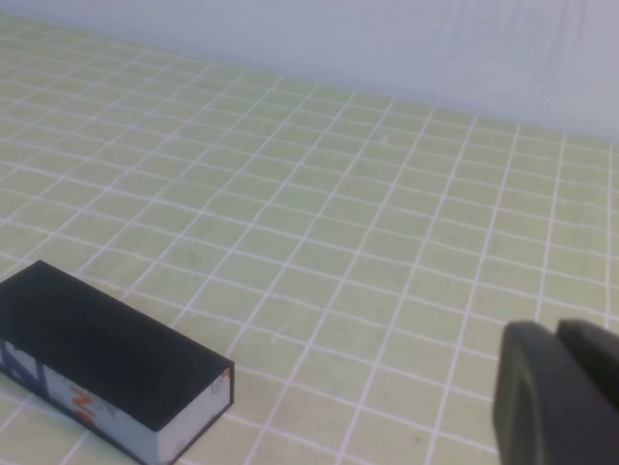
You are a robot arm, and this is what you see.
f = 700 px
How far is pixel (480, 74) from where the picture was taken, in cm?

80.0 cm

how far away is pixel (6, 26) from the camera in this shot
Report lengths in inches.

41.5 in

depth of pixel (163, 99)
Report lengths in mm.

858 mm

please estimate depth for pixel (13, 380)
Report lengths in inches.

18.1 in

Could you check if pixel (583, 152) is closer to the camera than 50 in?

yep

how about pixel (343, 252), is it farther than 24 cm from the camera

yep

